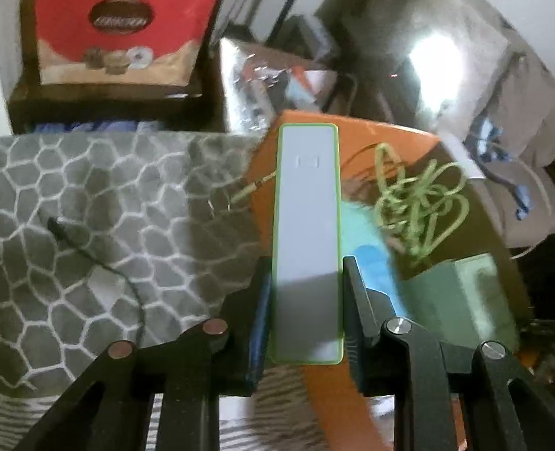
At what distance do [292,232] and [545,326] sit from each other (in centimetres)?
32.4

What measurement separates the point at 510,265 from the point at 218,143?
0.36 meters

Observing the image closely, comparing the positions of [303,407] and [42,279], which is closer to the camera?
[42,279]

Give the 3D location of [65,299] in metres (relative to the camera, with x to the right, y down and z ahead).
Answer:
(-0.164, 0.061, 0.200)

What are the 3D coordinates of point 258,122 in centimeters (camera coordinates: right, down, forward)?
(-4.0, -20.7, 61.3)

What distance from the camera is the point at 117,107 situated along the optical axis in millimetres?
552

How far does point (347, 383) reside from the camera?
179 millimetres

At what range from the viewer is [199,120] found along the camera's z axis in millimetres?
675

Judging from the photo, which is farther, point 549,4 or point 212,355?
point 549,4

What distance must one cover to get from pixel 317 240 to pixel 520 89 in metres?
1.54

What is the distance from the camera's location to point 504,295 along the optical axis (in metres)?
0.28

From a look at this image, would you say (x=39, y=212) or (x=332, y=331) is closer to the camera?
(x=332, y=331)

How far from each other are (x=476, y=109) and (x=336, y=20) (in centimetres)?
67.7

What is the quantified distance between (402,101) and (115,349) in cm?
71.0

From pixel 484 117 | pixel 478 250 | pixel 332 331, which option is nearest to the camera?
pixel 332 331

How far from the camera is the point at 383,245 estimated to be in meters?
0.33

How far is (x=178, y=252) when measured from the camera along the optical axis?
259mm

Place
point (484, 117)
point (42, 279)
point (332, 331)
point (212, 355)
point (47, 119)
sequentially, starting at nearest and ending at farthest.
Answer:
point (212, 355)
point (332, 331)
point (42, 279)
point (47, 119)
point (484, 117)

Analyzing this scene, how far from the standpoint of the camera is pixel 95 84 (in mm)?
511

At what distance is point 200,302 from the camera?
9.72 inches

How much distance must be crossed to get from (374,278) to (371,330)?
21.7 centimetres

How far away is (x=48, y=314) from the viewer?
18.9cm

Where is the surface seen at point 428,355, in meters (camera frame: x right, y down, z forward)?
(0.036, 0.033, 0.066)
